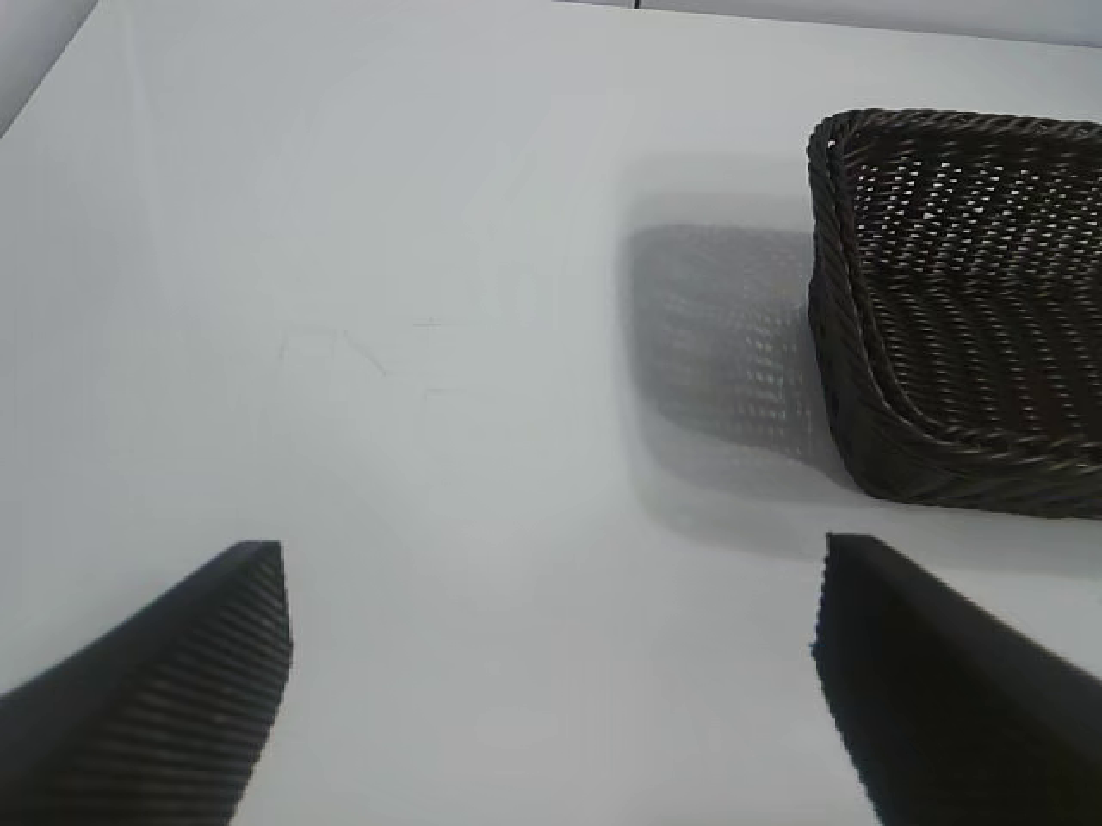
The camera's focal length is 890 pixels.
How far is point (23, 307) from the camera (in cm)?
44.4
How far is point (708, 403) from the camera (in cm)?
44.2
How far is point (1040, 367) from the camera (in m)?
0.454
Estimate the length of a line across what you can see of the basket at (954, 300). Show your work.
True size: about 18.7 cm
Opposite edges: (954, 112), (954, 505)
Size in the image = 505 - 112 = 393 px
